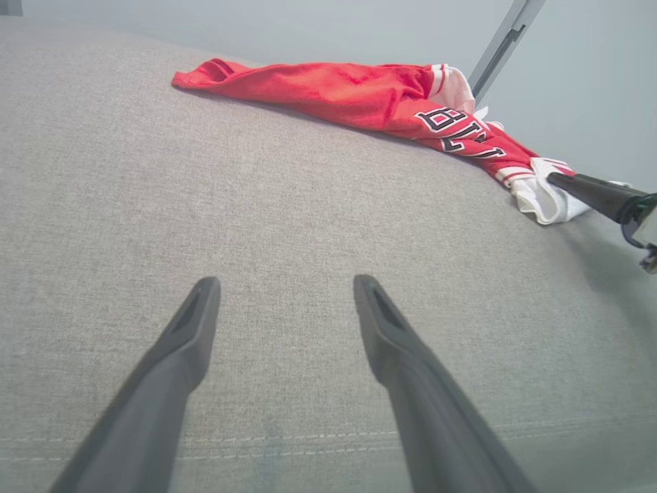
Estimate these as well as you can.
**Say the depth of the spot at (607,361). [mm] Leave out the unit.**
260

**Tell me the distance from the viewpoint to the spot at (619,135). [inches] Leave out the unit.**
37.0

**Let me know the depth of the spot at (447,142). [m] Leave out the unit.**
0.359

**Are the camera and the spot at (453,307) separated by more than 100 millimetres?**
yes

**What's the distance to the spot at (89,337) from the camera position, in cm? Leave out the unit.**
14.0

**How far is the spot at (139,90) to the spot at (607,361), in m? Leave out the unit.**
0.416

